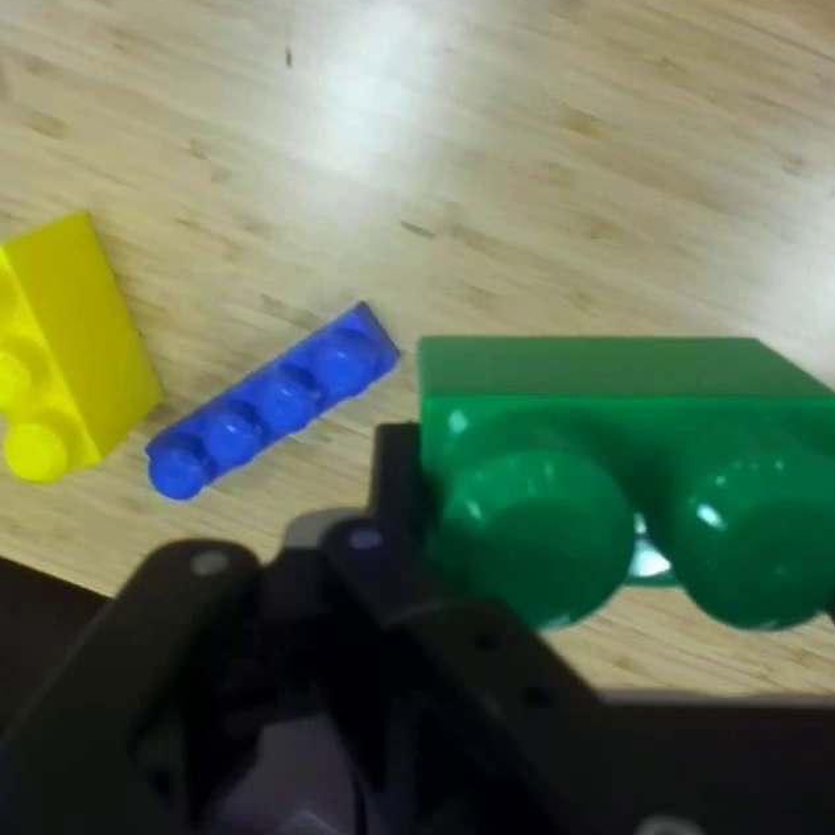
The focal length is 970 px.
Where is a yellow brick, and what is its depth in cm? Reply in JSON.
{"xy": [24, 296], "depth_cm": 37.5}
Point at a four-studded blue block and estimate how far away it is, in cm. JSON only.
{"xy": [329, 368], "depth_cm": 42.7}
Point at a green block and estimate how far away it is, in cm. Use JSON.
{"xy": [604, 441], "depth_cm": 13.8}
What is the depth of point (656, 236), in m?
0.425
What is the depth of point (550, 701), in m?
0.087
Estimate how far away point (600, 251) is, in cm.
42.9
